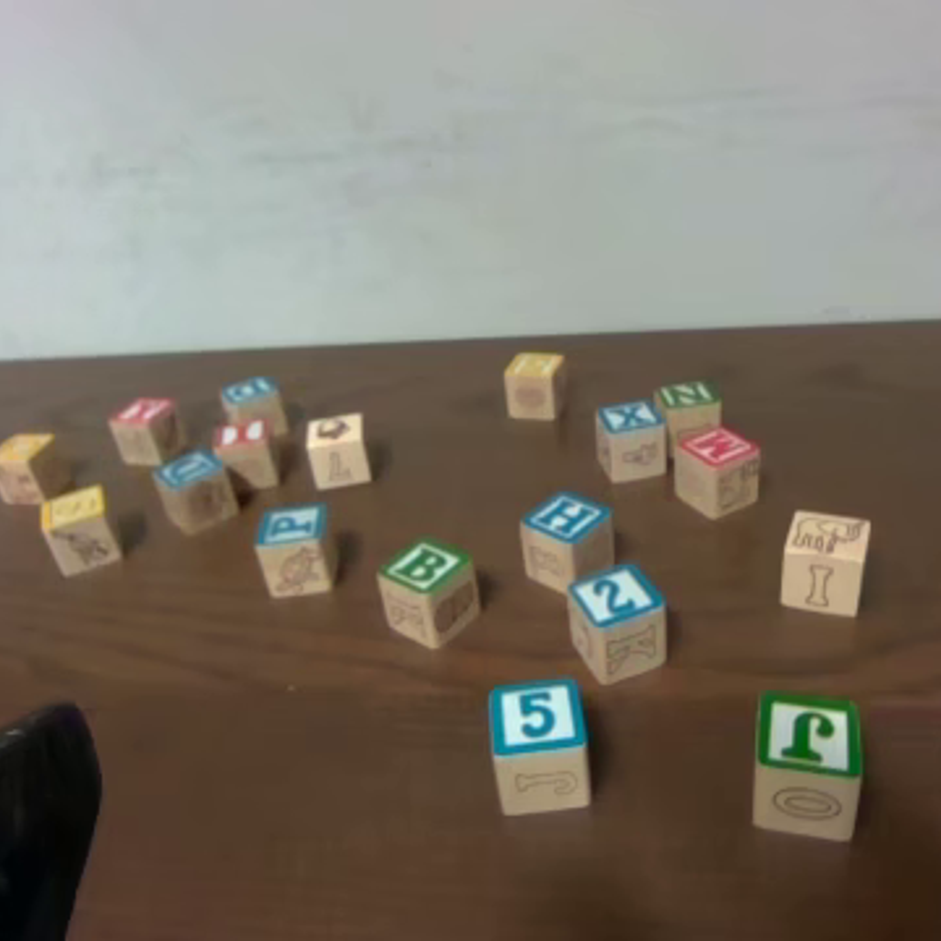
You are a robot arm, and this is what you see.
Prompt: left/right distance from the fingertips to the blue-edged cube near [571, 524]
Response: 2.6 cm right

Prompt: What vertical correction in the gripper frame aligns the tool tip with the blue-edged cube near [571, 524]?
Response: 10.2 cm down

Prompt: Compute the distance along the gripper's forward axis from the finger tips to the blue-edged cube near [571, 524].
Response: 24.8 cm

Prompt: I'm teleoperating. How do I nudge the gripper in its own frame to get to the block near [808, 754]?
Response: 8.9 cm right; 11.3 cm down; 12.3 cm forward

